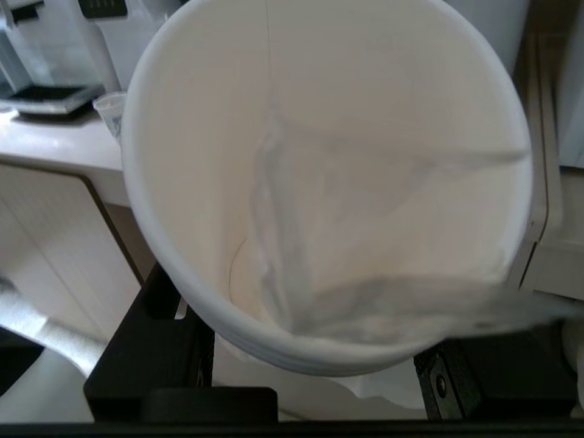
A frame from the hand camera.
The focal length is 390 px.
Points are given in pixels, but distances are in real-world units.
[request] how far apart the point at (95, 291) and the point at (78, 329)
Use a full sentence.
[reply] The straight-line distance between the point at (95, 291) and the point at (78, 329) is 49.5cm.
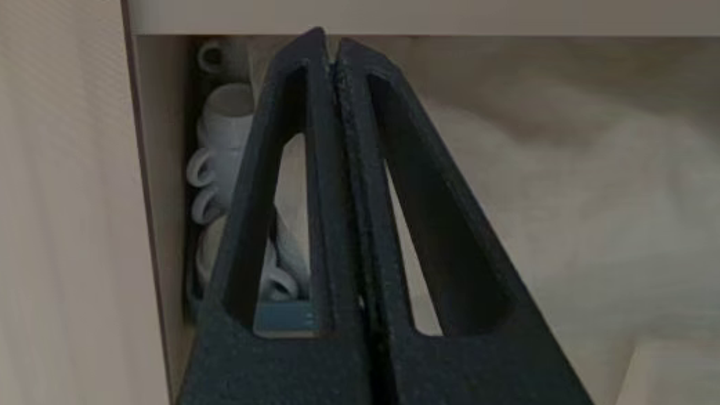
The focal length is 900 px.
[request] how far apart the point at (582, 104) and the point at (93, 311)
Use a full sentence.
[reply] The straight-line distance between the point at (582, 104) and the point at (93, 311) is 42.7cm.
